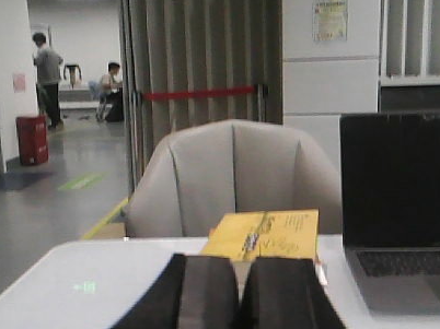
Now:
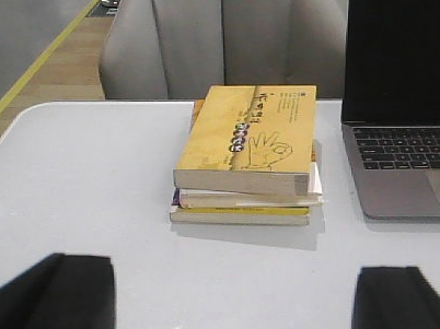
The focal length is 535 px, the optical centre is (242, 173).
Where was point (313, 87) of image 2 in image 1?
[315, 212]
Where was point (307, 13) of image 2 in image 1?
[308, 175]
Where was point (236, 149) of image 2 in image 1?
[248, 249]
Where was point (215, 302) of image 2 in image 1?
out of view
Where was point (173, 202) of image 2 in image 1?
hidden
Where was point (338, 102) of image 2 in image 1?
[339, 235]
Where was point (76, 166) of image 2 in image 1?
[100, 282]
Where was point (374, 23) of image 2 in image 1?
[363, 159]
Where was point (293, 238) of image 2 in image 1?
hidden
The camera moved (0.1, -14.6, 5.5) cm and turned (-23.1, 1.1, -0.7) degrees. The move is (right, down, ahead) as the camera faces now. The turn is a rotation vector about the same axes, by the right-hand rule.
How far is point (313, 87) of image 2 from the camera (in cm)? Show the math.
Same point in image 1: (315, 212)
Lens distortion: small
Corrected for the turn = (315, 212) rotated by (23.1, -1.1, 0.7) degrees = (309, -9)
Disparity in y = -9 - 87 = -96 px
Pixels from centre = -9 - 173 = -182 px
Depth = (focal length * move down - pixels from centre * move ahead) / disparity = (535 * (-14.6) - (-182) * 5.5) / (-96) = (-7811 - (-1001)) / (-96) = -6810 / (-96) = 70.9 cm
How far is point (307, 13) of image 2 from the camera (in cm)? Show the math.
Same point in image 1: (308, 175)
Lens distortion: small
Corrected for the turn = (308, 175) rotated by (23.1, -1.1, 0.7) degrees = (304, -52)
Disparity in y = -52 - 13 = -65 px
Pixels from centre = -52 - 173 = -225 px
Depth = (focal length * move down - pixels from centre * move ahead) / disparity = (535 * (-14.6) - (-225) * 5.5) / (-65) = (-7811 - (-1237.5)) / (-65) = -6573.5 / (-65) = 101.1 cm
